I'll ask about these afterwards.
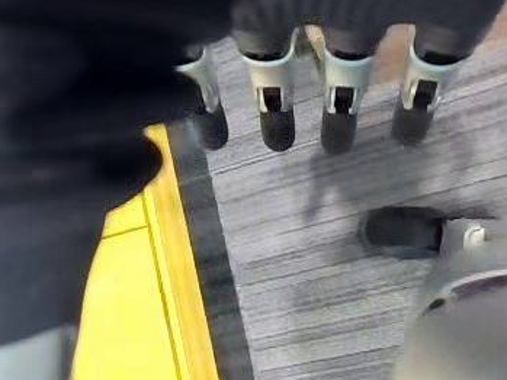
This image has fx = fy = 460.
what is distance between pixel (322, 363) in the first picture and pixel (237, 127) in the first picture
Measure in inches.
14.9 in
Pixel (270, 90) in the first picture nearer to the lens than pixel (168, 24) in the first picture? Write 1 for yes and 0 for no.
0
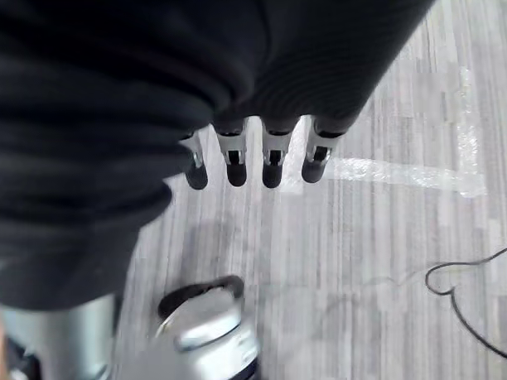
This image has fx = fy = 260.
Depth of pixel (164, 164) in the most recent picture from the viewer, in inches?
3.0 in
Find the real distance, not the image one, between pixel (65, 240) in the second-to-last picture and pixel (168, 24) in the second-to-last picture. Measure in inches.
1.6 in
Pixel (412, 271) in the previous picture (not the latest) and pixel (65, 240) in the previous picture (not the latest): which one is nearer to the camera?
pixel (65, 240) in the previous picture (not the latest)
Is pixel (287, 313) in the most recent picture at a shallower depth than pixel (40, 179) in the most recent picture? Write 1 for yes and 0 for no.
0
